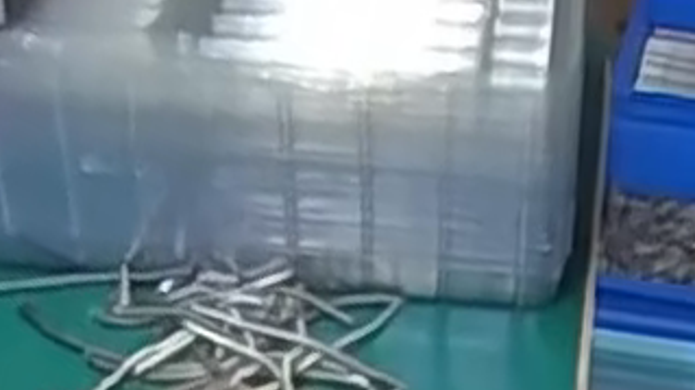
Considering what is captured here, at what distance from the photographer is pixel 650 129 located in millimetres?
1671

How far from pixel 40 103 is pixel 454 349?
0.178m

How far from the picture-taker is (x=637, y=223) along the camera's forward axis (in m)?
1.643

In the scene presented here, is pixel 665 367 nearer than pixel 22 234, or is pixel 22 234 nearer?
pixel 22 234

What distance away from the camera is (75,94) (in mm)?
525

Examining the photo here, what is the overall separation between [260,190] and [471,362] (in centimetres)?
10.4

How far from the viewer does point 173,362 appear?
1.741 ft

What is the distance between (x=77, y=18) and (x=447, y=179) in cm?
14.4

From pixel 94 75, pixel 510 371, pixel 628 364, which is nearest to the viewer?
pixel 94 75

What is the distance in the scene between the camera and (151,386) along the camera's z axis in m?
0.525

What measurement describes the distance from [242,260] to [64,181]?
0.074 meters

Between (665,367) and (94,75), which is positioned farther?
(665,367)

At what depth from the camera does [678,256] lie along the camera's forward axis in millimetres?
1554

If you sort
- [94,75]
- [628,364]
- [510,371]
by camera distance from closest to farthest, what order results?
[94,75] → [510,371] → [628,364]

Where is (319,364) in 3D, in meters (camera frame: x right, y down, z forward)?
(-0.010, 0.060, 0.533)

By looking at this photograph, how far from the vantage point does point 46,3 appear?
0.542m

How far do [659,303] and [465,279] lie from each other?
34.59 inches

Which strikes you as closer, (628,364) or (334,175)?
(334,175)

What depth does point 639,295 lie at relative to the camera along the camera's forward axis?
1.412 meters

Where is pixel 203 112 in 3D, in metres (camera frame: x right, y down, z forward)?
(-0.050, -0.029, 0.524)

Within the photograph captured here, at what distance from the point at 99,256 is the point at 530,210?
0.165m

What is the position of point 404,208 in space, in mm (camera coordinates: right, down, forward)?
(20, 5, 543)

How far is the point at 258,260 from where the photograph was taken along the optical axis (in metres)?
0.568
